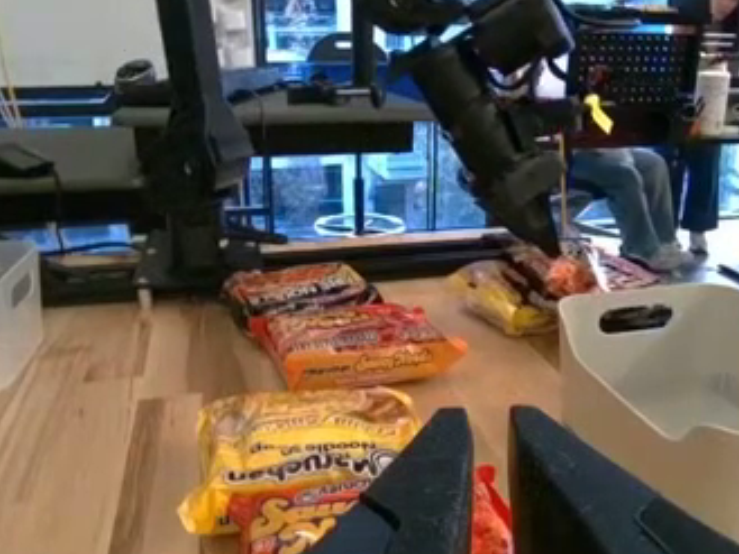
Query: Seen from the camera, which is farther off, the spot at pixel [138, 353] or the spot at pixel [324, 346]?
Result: The spot at pixel [138, 353], I'd say.
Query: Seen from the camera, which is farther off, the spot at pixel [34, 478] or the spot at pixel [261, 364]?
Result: The spot at pixel [261, 364], I'd say.
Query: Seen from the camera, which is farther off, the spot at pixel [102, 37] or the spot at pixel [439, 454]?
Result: The spot at pixel [102, 37], I'd say.
